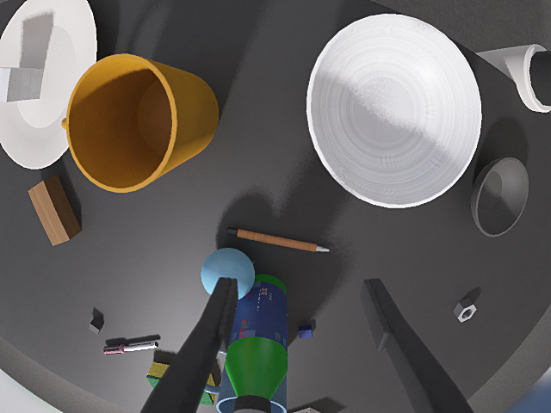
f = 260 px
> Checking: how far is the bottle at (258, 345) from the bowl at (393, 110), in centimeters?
Approx. 25 centimeters.
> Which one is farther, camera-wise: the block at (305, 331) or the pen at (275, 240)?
The block.
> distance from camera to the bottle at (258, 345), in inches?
Approx. 8 inches.
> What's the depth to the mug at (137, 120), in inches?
Approx. 9 inches.
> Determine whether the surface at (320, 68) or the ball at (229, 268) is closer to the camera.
The surface at (320, 68).
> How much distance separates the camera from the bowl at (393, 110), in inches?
Approx. 9 inches.
